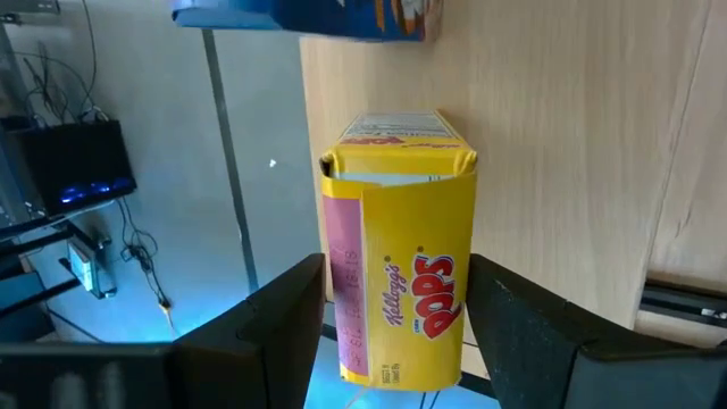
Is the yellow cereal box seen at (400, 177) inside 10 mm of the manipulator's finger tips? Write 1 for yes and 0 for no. 0
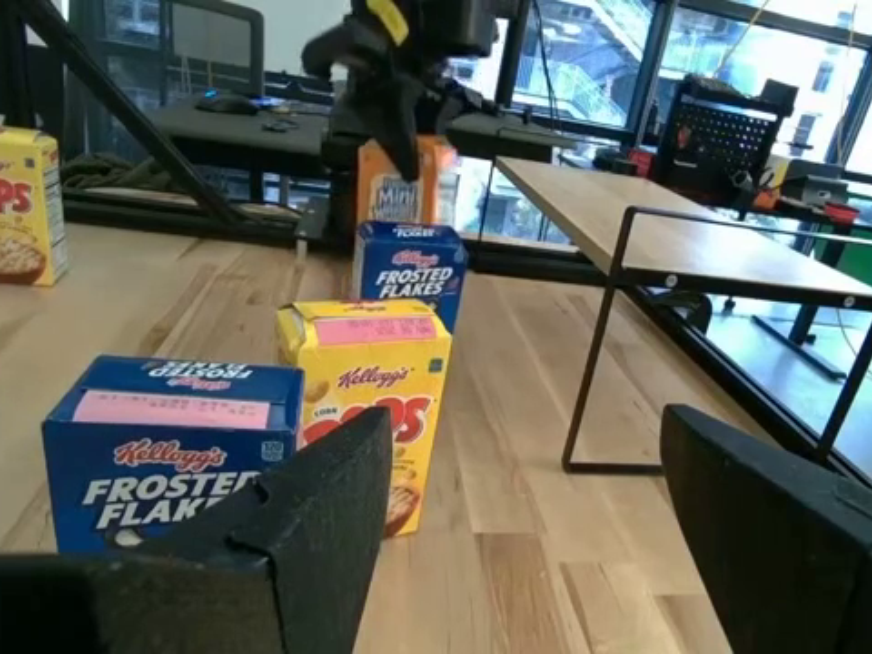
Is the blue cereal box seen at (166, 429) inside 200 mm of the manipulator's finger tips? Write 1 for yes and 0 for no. 1
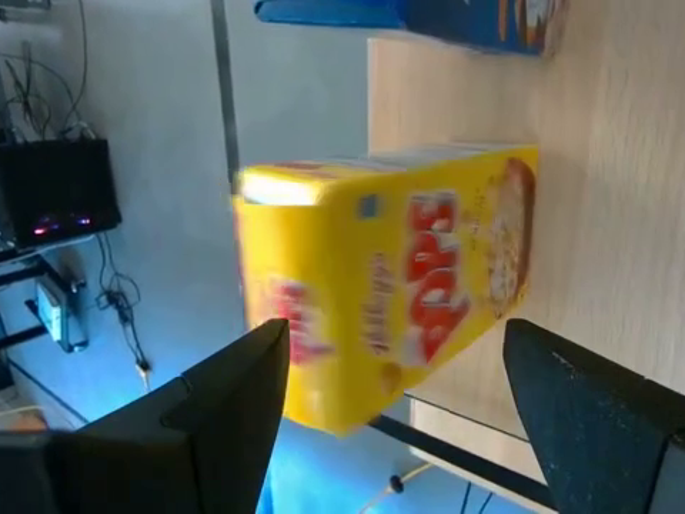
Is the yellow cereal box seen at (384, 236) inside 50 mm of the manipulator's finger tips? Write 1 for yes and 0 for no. 1
